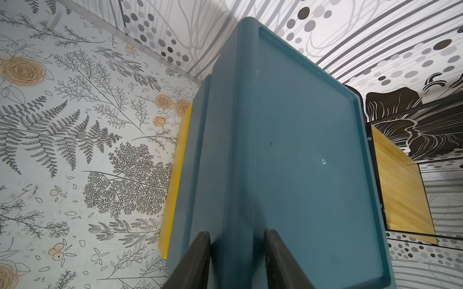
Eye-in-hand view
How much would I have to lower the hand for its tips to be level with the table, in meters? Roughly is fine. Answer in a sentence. The fingertips are 0.21 metres off the table.
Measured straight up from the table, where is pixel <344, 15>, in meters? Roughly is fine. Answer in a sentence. Relative to the table, the height of pixel <344, 15> is 0.23 metres.
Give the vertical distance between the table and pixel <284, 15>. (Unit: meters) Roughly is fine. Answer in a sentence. Measured up from the table, pixel <284, 15> is at 0.18 metres.
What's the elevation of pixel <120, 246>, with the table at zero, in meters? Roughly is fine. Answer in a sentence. Measured up from the table, pixel <120, 246> is at 0.00 metres.
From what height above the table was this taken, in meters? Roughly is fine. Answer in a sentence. The lens's height over the table is 0.30 metres.
